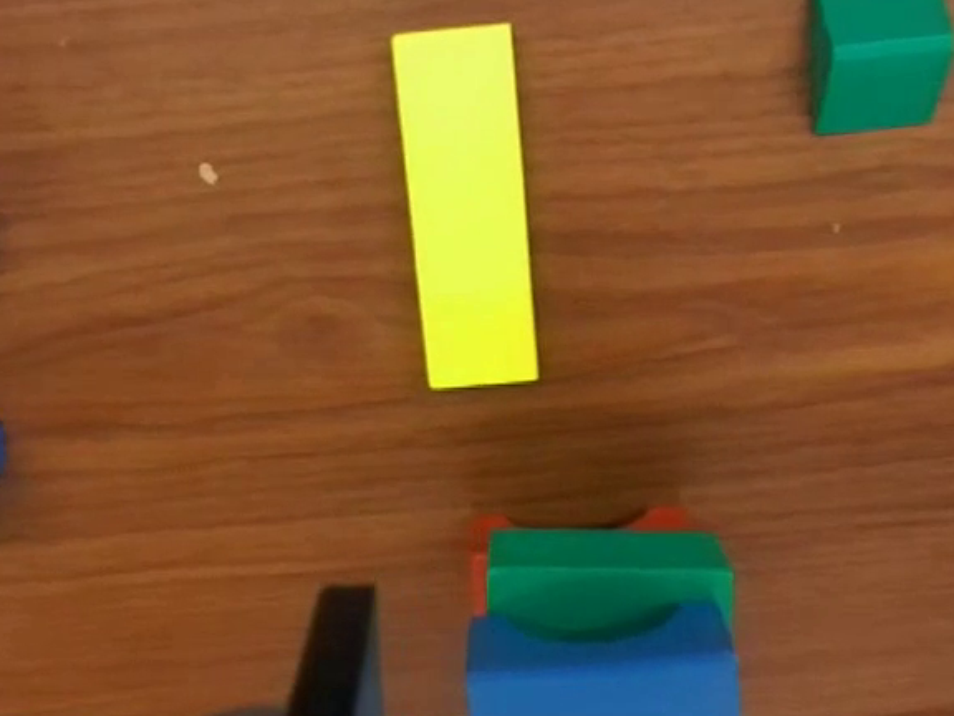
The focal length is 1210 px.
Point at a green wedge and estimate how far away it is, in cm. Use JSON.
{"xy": [881, 48], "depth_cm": 29.1}
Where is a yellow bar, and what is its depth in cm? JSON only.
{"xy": [467, 204], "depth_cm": 30.6}
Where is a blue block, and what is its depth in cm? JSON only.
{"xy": [607, 698], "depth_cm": 26.9}
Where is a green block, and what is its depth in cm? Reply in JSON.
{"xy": [607, 566], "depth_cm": 29.8}
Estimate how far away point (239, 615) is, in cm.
37.0
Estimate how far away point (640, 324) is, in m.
0.337
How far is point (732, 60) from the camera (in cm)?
31.2
